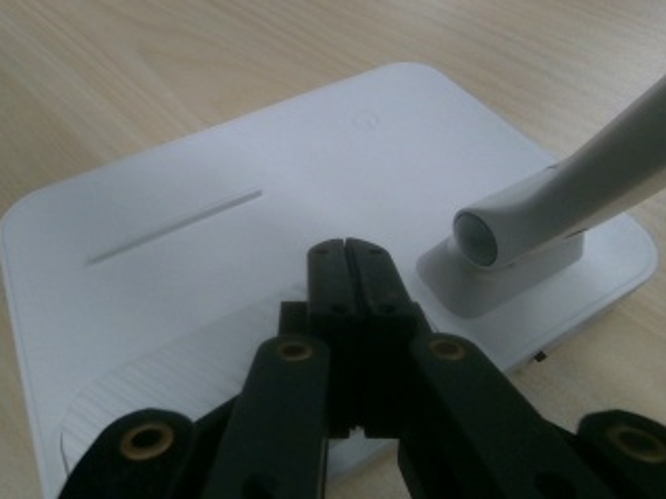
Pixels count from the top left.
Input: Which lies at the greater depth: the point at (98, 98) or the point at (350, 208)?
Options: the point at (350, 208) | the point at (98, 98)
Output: the point at (98, 98)
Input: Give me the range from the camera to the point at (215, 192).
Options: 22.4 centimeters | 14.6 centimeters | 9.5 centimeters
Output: 14.6 centimeters
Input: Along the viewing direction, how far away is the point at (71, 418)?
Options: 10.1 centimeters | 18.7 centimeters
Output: 10.1 centimeters
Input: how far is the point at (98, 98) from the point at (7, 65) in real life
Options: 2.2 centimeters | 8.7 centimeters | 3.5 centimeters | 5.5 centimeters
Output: 5.5 centimeters
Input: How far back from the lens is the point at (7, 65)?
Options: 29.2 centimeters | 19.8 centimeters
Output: 19.8 centimeters
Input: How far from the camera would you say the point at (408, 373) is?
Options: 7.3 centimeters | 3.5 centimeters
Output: 7.3 centimeters
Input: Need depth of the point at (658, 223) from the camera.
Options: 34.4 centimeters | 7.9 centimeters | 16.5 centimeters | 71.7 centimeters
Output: 16.5 centimeters
